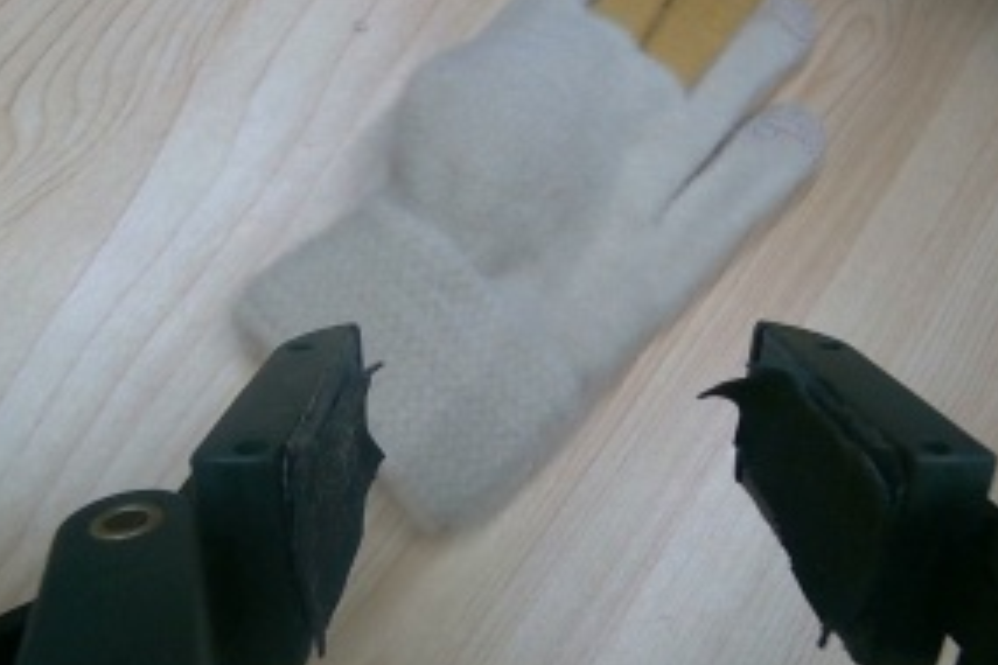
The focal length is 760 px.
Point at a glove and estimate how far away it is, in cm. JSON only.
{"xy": [583, 176], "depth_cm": 19.9}
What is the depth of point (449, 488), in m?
0.175
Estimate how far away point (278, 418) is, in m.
0.081
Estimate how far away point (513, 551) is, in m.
0.188
